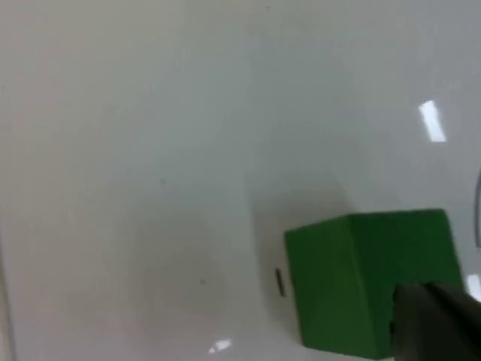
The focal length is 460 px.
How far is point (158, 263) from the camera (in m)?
0.191
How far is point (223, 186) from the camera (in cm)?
21.2
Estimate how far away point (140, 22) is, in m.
0.217
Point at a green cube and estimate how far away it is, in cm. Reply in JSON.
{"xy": [349, 261], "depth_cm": 16.5}
